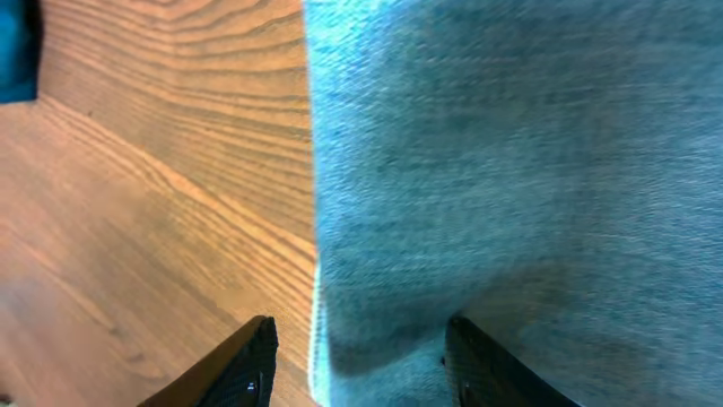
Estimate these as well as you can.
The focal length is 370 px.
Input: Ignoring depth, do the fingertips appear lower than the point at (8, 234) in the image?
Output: yes
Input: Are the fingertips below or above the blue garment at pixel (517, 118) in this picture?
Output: below
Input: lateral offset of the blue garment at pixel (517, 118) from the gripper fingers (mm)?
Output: right: 57
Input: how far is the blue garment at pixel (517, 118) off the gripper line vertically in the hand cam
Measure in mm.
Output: up: 44
